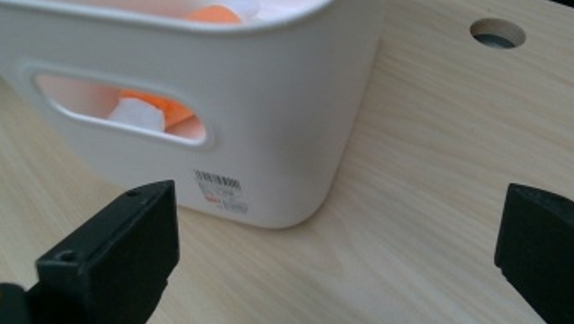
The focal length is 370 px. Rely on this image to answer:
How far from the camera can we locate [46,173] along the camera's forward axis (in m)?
0.277

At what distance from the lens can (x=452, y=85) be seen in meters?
0.299

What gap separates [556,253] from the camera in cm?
7.5

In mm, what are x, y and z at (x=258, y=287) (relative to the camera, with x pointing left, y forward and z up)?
(16, 213, -73)

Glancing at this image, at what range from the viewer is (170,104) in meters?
0.248

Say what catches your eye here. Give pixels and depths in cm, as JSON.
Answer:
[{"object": "small barcode label", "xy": [221, 189], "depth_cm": 19.3}]

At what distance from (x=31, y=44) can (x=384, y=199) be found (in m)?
0.201

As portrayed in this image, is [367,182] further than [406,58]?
No

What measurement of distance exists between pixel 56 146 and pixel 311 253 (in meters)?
0.218

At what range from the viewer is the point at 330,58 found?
0.140 meters

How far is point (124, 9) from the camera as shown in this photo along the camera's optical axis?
27.6cm

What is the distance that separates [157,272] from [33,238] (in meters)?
0.216

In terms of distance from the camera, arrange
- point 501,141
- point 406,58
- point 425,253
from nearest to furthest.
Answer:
point 425,253 < point 501,141 < point 406,58

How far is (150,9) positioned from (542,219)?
30.9cm

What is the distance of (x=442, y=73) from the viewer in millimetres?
309

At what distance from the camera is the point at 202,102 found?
14.0cm

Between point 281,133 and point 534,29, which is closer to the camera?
point 281,133

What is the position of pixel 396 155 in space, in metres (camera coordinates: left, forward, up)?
(-0.079, 0.262, 0.005)
